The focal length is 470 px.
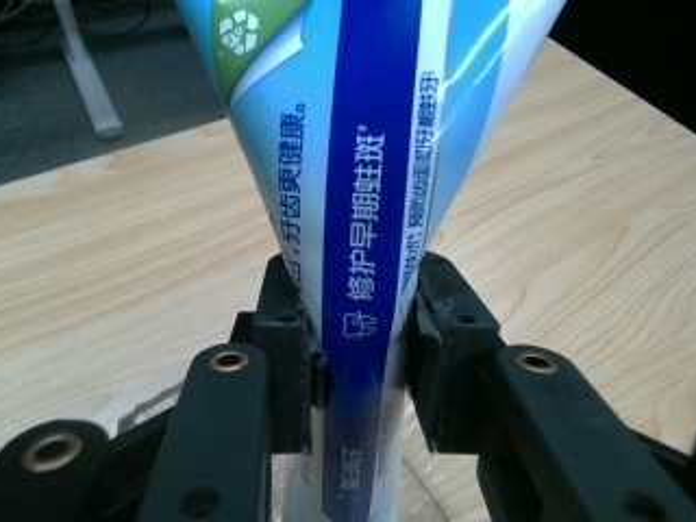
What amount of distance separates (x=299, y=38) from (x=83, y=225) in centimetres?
27.4

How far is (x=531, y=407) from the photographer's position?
6.4 cm

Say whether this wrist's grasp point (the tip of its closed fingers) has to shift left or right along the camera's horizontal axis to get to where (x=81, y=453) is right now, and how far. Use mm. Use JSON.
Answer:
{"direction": "left", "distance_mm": 33}

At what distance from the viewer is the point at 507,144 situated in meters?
0.400

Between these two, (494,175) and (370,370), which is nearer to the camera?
(370,370)

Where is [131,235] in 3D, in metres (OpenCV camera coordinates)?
(-0.137, -0.016, 0.289)

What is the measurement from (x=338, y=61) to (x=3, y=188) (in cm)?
32.2

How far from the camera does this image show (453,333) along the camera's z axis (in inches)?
3.06

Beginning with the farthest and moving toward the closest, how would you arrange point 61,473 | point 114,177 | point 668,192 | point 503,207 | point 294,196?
point 668,192
point 503,207
point 114,177
point 294,196
point 61,473

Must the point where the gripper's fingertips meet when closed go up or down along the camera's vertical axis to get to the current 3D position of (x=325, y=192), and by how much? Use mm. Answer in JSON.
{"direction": "up", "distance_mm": 18}

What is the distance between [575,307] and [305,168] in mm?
285

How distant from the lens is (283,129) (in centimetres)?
7.2

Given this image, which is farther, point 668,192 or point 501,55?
point 668,192

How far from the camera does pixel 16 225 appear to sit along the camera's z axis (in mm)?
280

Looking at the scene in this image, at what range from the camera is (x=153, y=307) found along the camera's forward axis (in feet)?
0.865

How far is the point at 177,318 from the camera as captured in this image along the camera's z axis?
262 mm

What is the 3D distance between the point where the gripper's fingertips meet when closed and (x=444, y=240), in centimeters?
22.5

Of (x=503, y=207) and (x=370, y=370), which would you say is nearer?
(x=370, y=370)

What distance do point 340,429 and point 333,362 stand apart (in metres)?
0.016

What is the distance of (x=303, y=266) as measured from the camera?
8.0 cm

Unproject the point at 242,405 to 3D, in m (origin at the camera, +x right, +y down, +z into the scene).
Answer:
(-0.014, 0.019, 0.061)

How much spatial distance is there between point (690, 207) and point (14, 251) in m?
0.484

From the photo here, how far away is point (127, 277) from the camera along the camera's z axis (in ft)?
0.891

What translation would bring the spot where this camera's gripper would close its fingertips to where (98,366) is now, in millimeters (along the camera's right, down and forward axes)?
(-132, 48, 125)

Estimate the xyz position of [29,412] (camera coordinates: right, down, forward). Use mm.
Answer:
(-157, 75, 220)

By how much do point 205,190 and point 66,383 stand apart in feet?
0.497

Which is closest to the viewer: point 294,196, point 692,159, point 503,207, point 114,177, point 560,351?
point 294,196
